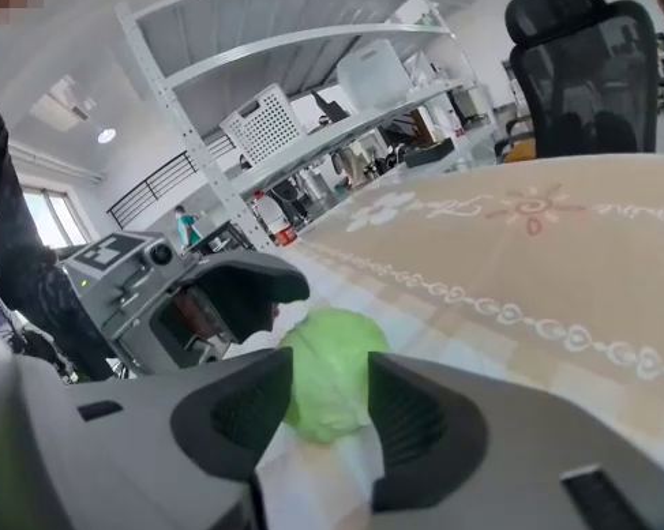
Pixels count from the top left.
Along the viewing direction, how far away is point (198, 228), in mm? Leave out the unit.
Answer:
2263
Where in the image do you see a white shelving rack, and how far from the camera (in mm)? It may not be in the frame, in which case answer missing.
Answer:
(304, 83), 987 millimeters
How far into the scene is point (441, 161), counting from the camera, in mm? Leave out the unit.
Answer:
961
